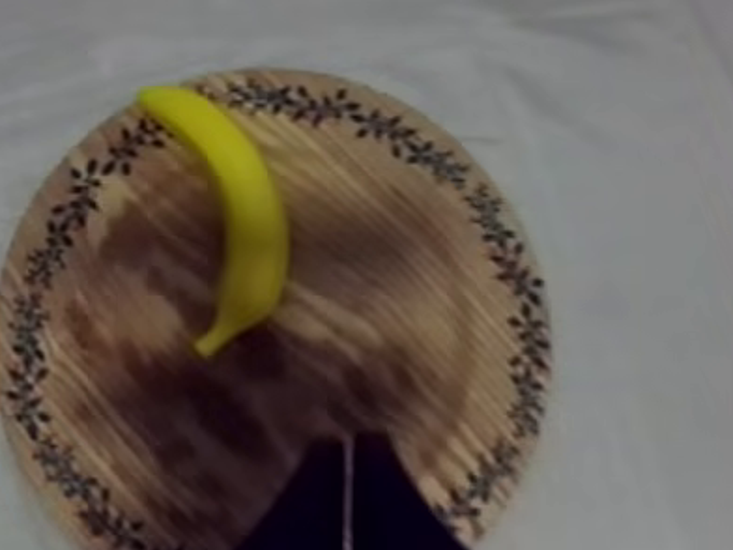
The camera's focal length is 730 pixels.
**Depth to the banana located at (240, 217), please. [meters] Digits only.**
0.362

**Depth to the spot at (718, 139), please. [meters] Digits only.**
0.471

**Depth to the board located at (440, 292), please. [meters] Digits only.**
0.405

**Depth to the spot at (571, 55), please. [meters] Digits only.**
0.459

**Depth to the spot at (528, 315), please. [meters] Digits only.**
0.405

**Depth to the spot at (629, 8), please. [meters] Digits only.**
0.478

